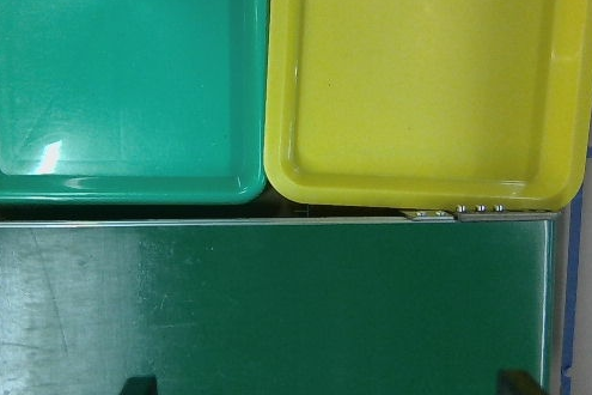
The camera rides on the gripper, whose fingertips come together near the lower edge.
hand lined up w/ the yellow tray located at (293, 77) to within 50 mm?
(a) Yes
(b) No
(b)
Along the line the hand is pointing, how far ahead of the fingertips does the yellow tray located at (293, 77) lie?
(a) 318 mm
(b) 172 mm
(a)
